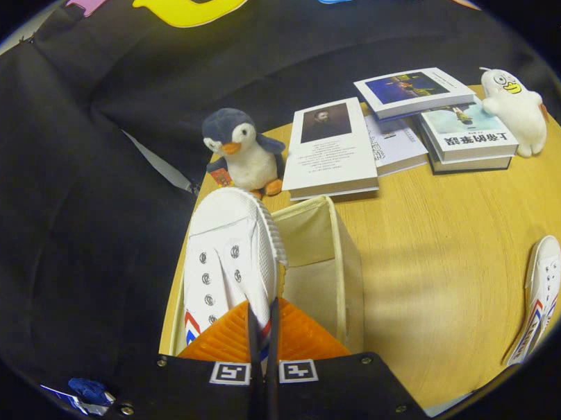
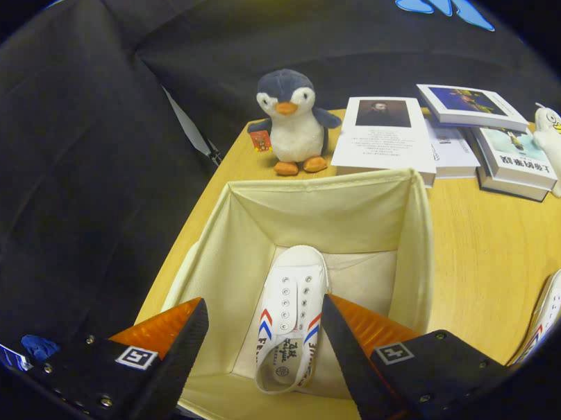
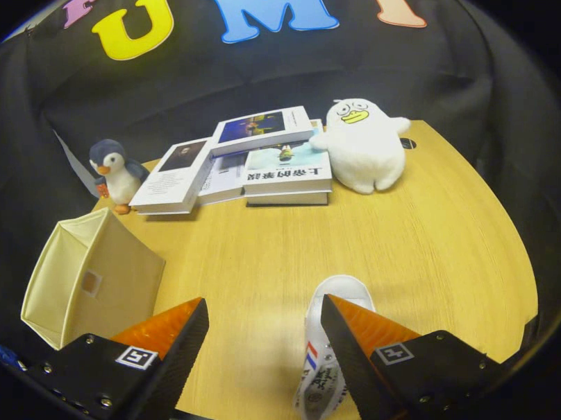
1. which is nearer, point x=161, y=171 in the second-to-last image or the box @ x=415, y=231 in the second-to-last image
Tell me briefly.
Closer: the box @ x=415, y=231 in the second-to-last image
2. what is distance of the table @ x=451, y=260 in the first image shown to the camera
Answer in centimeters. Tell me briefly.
25.8 centimeters from the camera.
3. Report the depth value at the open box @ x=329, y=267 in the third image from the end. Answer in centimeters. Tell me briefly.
I'd say 34.5 centimeters.
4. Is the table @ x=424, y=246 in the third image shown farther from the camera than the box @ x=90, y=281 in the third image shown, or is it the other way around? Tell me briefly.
The table, by depth.
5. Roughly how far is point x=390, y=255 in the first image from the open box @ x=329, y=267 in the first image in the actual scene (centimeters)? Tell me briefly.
~9.8 centimeters
